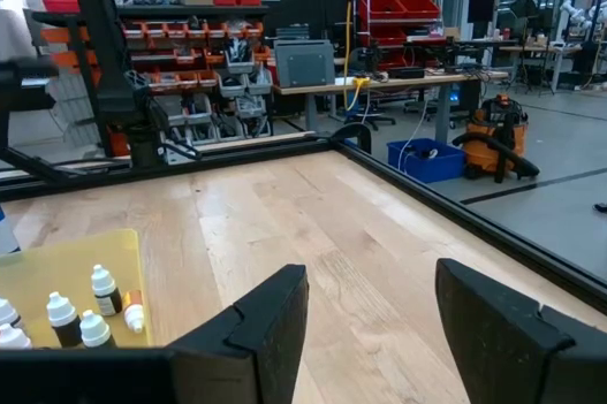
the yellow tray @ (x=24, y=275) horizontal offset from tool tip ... left: 277 mm
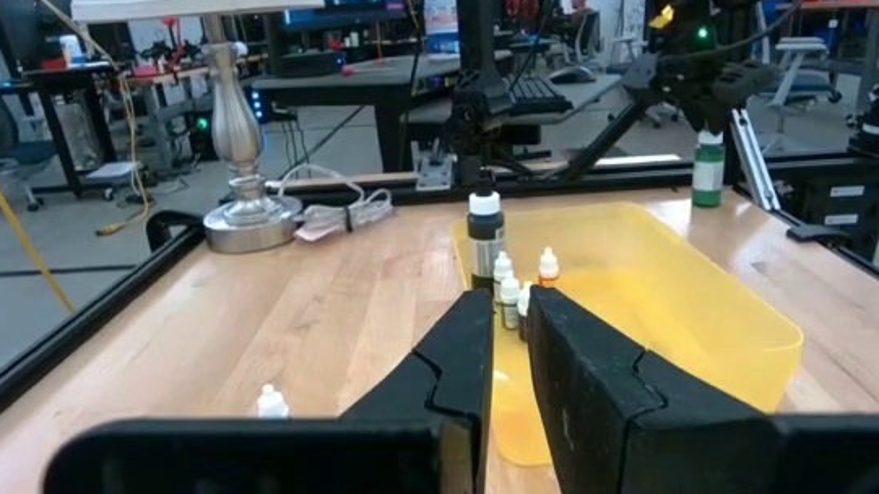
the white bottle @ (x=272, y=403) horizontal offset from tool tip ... left: 126 mm
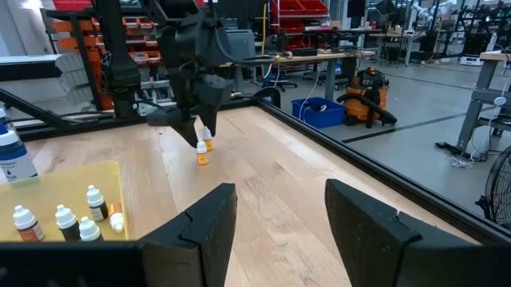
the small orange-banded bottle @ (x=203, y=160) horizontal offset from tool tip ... left: 107 mm
